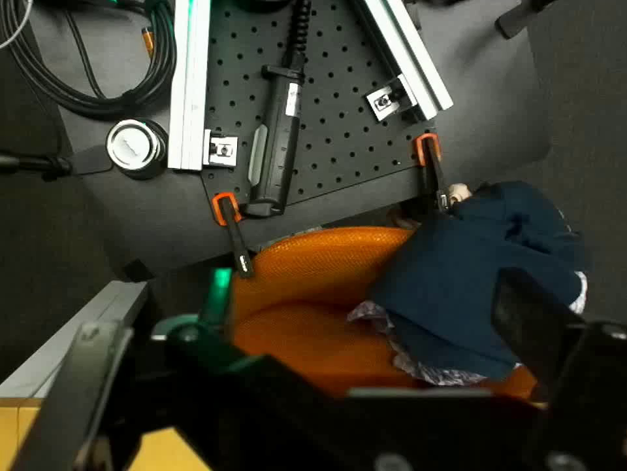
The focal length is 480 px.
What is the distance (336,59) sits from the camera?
609 millimetres

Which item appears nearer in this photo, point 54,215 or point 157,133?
point 157,133

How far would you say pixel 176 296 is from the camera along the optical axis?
1.383 metres

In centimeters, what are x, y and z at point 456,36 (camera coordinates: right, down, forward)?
(18.5, -25.8, 63.6)

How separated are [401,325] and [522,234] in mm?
175

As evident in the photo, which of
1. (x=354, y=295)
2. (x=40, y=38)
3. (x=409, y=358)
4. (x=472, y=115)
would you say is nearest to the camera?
(x=40, y=38)

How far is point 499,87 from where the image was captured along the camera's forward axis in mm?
655

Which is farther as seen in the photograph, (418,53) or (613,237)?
(613,237)

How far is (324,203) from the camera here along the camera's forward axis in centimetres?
63.2

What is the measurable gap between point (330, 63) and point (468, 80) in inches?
7.33

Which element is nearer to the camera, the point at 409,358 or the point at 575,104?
the point at 409,358

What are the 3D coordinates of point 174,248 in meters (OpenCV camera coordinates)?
(-0.179, 0.016, 0.605)

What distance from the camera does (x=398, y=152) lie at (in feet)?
2.092

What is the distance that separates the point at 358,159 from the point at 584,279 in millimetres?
305

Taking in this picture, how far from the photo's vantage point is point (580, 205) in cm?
153.5

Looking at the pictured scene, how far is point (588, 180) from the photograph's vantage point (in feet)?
5.022

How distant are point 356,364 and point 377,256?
469mm

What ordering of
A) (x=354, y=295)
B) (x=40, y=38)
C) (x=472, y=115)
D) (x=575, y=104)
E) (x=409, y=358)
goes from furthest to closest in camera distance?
(x=575, y=104) → (x=409, y=358) → (x=354, y=295) → (x=472, y=115) → (x=40, y=38)

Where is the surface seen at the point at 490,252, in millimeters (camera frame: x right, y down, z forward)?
(195, 18, 545)

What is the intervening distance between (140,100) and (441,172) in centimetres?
38.1

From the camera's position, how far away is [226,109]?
1.936ft

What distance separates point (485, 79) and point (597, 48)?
1095 millimetres

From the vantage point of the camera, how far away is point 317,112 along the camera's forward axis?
61.3 cm
